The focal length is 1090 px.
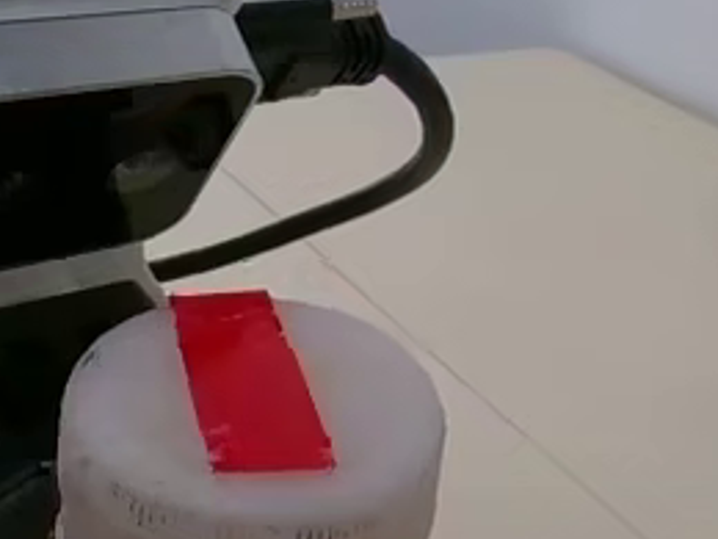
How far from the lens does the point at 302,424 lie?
10.9cm

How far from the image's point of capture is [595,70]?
905 mm

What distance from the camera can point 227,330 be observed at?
0.419 ft

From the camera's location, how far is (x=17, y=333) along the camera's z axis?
160mm

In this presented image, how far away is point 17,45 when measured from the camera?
0.118 m

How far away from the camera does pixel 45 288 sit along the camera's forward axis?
164 millimetres

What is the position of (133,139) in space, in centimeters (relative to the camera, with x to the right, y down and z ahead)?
(-2.7, -1.5, 13.1)

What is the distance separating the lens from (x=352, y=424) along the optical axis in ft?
0.361

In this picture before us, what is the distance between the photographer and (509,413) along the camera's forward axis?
0.446 m

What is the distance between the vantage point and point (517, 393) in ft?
1.510

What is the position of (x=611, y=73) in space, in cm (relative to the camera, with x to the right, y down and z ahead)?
(20.3, -15.6, 90.4)
